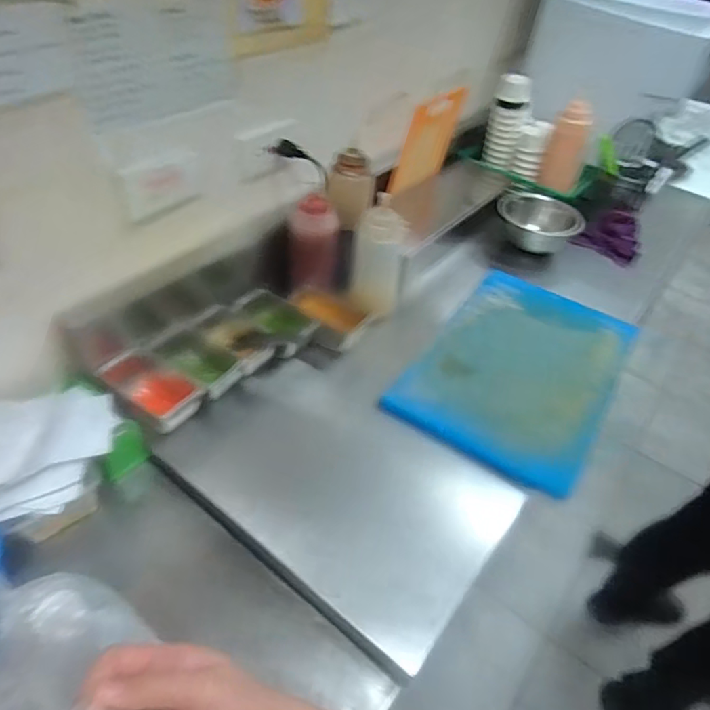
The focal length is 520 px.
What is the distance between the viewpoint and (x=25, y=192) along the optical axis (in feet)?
1.905

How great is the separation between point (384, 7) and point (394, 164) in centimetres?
26.9

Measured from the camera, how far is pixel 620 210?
46.83 inches

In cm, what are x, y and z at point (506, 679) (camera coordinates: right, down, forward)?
(38.2, 81.9, 131.0)

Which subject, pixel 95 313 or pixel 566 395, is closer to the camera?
pixel 95 313

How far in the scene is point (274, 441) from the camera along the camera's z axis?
77.0 centimetres

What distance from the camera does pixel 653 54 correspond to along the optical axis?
43.22 inches

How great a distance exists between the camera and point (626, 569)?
136.3 cm

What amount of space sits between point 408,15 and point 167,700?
1.025 meters

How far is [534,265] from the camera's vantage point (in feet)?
3.945

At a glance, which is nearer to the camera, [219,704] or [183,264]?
[219,704]

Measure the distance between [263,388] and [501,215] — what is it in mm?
683

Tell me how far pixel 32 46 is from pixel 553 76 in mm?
1147

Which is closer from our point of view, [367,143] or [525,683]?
[367,143]

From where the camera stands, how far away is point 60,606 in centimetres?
35.3

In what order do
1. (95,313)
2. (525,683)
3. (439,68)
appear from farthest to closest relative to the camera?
(525,683) > (439,68) > (95,313)

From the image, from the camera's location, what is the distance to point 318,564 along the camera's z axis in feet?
2.098

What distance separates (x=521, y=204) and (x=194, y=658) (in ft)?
3.579

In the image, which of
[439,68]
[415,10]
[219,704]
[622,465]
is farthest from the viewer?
[622,465]

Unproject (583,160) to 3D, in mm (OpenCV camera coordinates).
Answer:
(543, -462, 1233)

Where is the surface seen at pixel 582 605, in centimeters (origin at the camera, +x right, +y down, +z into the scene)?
(63.0, 69.1, 143.5)

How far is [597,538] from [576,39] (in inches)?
49.99

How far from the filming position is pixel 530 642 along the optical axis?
136.5 centimetres
